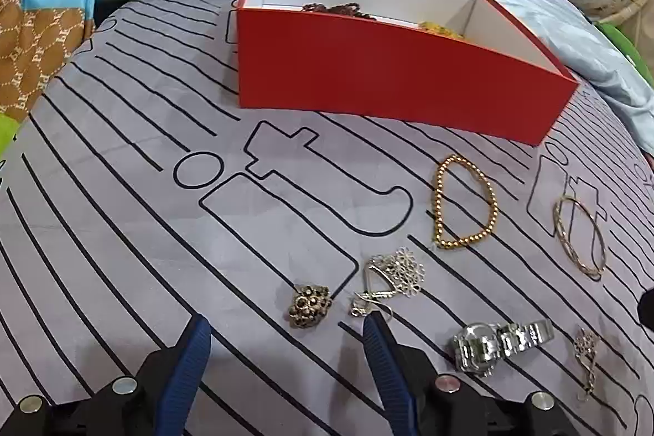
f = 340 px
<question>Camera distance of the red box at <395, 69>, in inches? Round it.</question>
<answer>roughly 7 inches</answer>
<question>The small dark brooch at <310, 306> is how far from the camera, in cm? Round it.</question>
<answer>roughly 13 centimetres</answer>
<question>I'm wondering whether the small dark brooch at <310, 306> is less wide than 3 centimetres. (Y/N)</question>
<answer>Y</answer>
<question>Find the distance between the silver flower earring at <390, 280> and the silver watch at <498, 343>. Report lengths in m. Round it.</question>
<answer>roughly 0.06 metres</answer>
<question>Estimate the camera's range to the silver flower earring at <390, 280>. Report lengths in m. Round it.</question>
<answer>roughly 0.14 metres</answer>
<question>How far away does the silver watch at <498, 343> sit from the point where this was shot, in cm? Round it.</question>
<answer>roughly 12 centimetres</answer>
